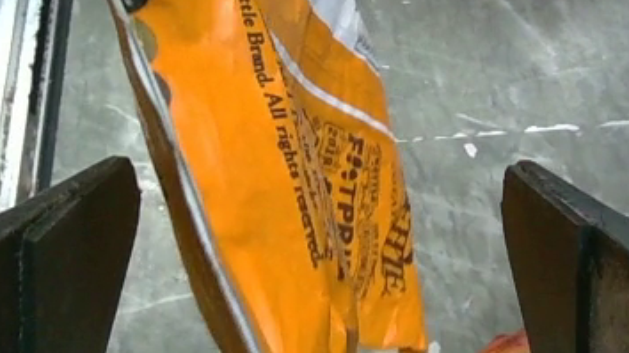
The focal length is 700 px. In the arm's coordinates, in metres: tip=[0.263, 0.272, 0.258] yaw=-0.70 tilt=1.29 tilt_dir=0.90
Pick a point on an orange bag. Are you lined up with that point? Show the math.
Orange bag: pixel (244, 39)
Where the gripper would land, going straight down: (331, 167)
Gap right in the image: about -0.006 m
Gap up in the image: about 0.003 m
Image right, in the arm's axes = (cos(yaw), sin(yaw)) = (cos(-0.70), sin(-0.70)) = (0.765, -0.644)
Image up, in the arm's axes = (-sin(yaw), cos(yaw)) = (0.644, 0.765)
Move = gap right * image right + gap up * image up = -0.006 * (0.765, -0.644) + 0.003 * (0.644, 0.765) = (-0.003, 0.006) m
New position = tip + move = (0.263, 0.272) + (-0.003, 0.006) = (0.260, 0.278) m
Distance to move = sqrt((-0.003)^2 + 0.006^2) = 0.007 m
Lined up (within 0.02 m)? 0.007 < 0.02, so yes
